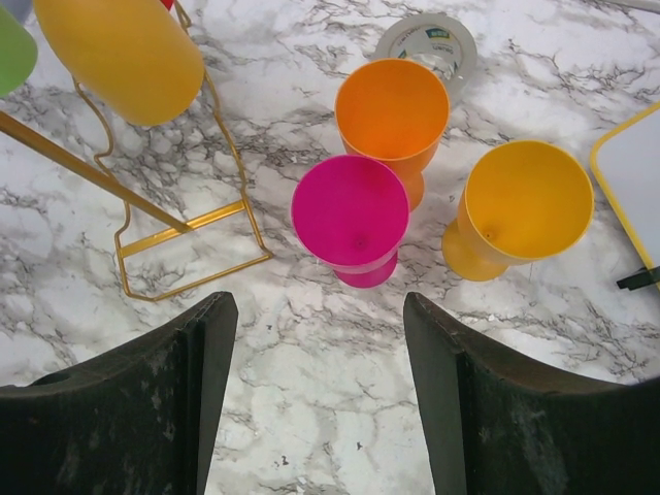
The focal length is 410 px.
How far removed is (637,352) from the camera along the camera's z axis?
391mm

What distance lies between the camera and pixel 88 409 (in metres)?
0.06

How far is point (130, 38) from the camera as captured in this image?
248 mm

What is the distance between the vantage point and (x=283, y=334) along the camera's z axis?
1.447ft

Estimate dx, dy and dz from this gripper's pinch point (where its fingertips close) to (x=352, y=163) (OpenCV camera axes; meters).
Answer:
(0.020, -0.084, 0.150)

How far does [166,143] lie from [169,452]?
48.4 centimetres

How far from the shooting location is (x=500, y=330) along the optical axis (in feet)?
1.35

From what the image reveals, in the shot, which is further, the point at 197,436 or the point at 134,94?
the point at 134,94

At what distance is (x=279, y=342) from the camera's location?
44.0 centimetres

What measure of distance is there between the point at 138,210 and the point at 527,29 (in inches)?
20.24

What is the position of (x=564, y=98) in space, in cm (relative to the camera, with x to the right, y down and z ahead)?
(26.0, -17.1, 44.9)

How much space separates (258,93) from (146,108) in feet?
0.76

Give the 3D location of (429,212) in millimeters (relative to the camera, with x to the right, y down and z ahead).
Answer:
(106, -41, 445)

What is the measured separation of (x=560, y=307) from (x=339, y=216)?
247 millimetres

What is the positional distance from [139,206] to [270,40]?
29.9cm

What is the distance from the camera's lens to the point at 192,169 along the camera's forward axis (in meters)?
0.49

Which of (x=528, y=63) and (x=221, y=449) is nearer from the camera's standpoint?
(x=221, y=449)

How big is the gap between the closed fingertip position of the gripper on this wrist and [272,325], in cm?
30.8

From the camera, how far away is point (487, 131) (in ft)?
1.49

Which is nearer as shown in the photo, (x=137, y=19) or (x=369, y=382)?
(x=137, y=19)

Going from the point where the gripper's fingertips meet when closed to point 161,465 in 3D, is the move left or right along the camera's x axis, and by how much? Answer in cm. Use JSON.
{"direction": "left", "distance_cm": 3.1}

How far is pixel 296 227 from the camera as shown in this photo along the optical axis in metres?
0.29

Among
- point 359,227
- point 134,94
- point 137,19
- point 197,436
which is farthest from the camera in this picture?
point 359,227

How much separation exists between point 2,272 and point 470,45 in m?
0.62

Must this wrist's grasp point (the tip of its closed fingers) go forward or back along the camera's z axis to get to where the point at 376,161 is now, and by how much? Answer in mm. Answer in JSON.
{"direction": "forward", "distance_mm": 139}

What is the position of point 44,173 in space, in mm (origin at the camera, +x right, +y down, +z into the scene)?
(-377, -100, 522)

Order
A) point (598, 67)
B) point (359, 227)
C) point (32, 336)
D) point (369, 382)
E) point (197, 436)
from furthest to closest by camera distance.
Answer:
point (32, 336) → point (598, 67) → point (369, 382) → point (359, 227) → point (197, 436)
